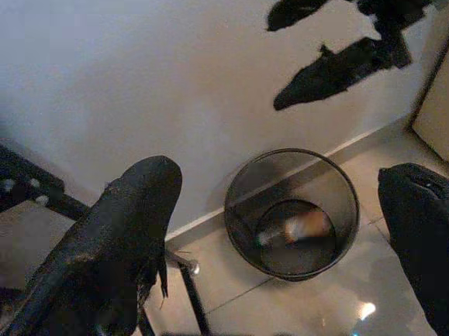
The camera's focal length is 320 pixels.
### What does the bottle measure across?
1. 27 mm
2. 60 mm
2

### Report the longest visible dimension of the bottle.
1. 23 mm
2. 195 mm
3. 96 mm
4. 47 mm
2

